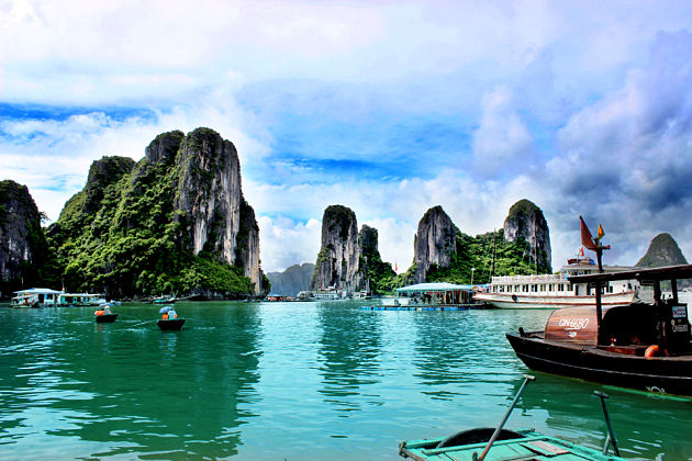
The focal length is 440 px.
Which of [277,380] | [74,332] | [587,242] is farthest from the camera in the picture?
[74,332]

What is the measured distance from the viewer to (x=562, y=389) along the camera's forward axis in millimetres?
12328

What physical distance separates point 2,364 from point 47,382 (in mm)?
5405

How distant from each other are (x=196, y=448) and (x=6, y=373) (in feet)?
38.4

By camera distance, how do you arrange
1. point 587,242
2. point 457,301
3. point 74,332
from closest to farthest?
point 587,242
point 74,332
point 457,301

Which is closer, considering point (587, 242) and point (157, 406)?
point (157, 406)

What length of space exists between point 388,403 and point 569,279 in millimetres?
6059

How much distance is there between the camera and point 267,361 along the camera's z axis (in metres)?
17.4

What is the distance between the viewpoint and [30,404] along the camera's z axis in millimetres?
10961

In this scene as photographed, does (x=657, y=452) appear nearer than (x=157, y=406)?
Yes

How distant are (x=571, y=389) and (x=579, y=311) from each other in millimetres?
2924

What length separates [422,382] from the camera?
13.3 meters

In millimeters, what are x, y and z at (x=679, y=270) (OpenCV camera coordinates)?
(8245, 992, 10875)

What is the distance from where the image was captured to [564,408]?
412 inches

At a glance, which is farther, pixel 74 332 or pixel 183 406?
pixel 74 332

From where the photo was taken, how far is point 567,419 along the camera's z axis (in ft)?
31.6

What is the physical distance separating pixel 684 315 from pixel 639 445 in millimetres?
5349

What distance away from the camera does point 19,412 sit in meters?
10.2

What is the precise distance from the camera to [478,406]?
10.6m

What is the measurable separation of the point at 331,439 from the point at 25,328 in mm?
34278

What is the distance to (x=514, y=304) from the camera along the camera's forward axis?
2421 inches

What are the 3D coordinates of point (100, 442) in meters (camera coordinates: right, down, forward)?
(-4.56, 3.95, 8.17)

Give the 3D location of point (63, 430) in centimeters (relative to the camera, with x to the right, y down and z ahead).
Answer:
(-571, 405, 888)
